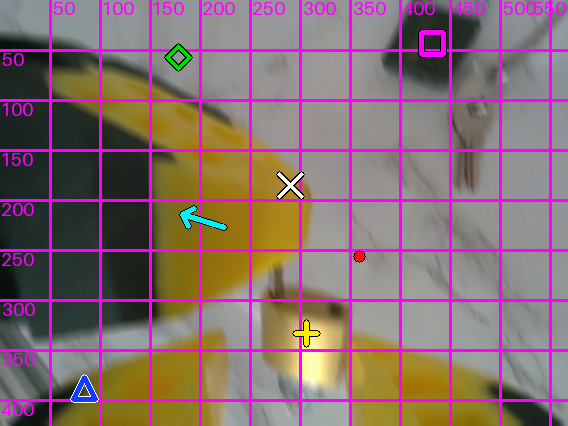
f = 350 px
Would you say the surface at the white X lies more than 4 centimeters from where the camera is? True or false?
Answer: true
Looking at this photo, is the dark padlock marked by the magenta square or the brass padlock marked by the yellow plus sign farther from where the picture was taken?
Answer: the dark padlock
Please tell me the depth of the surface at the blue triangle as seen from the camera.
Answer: roughly 6.3 centimeters
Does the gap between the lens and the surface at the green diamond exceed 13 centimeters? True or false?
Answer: true
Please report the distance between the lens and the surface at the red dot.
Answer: roughly 17.1 centimeters
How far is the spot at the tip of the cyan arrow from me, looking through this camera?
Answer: roughly 6.5 centimeters
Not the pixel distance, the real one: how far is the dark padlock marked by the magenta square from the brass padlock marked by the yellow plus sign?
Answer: roughly 13.3 centimeters
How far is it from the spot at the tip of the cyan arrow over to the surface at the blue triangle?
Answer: roughly 3.6 centimeters
